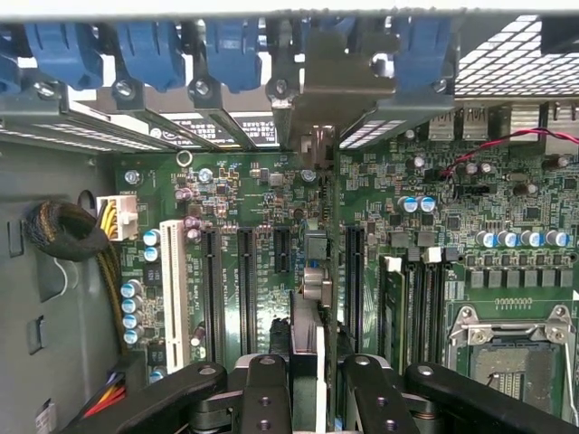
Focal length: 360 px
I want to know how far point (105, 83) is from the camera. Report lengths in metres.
0.090

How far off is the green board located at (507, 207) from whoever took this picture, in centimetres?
20.3

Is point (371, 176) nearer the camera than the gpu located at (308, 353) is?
no

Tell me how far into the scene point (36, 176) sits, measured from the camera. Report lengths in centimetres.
14.9

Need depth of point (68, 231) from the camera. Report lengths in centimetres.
15.8

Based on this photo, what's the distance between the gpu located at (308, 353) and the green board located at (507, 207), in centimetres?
15.5

